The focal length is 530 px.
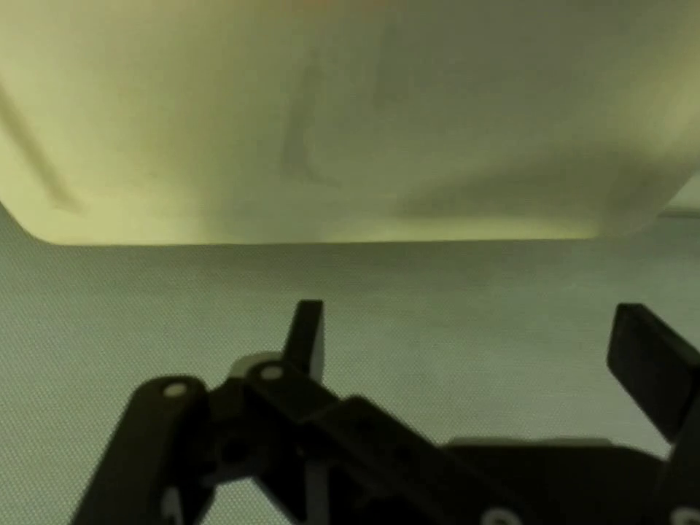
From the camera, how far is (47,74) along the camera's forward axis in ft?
0.37

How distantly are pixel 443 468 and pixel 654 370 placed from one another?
0.09 metres

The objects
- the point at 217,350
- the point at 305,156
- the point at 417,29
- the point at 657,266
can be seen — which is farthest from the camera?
the point at 657,266

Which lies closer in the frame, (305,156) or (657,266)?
(305,156)

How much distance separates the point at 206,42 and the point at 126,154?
0.04 m

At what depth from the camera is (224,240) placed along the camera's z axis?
17.1 cm

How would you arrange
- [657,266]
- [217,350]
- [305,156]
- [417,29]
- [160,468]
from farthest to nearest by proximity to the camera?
[657,266]
[217,350]
[305,156]
[417,29]
[160,468]

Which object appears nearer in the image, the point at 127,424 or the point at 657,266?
the point at 127,424

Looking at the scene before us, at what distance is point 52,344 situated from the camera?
22.2 cm

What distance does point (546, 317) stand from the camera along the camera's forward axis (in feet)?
0.84

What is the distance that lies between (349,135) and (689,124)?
0.293 feet

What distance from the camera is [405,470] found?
79 millimetres

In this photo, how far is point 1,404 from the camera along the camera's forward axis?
0.21 m

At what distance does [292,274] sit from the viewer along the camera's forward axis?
0.25m

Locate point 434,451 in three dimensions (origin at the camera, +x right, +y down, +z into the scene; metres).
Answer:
(0.013, 0.030, 0.084)

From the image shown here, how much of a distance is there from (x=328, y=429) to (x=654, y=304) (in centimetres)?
23.6

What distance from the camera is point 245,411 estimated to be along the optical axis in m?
0.11

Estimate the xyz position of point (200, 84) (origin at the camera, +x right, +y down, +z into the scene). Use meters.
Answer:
(-0.033, -0.040, 0.120)

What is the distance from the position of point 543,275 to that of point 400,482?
8.30 inches

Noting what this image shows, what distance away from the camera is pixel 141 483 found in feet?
0.28

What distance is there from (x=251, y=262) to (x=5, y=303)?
0.336 ft

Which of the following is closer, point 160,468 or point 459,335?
point 160,468

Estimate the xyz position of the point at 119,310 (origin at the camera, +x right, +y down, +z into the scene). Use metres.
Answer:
(-0.098, 0.021, 0.232)
